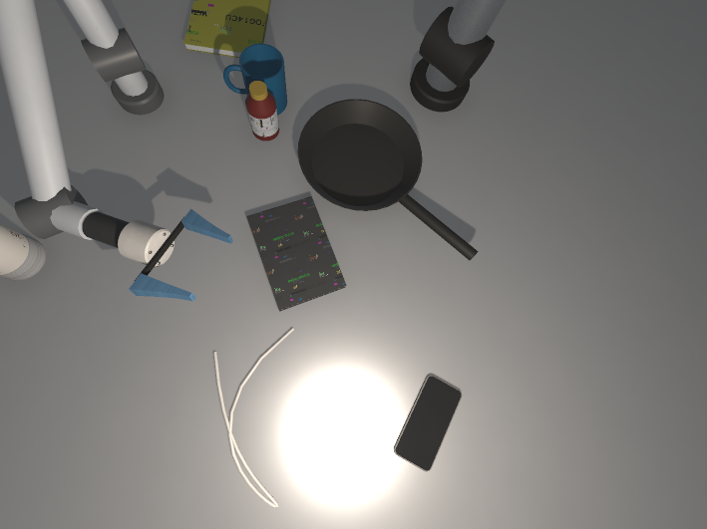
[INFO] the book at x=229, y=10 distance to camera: 78.3 cm
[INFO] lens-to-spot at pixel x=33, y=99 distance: 50.0 cm
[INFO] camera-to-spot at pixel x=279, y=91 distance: 69.3 cm
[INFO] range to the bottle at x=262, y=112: 65.1 cm
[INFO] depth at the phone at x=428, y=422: 62.4 cm
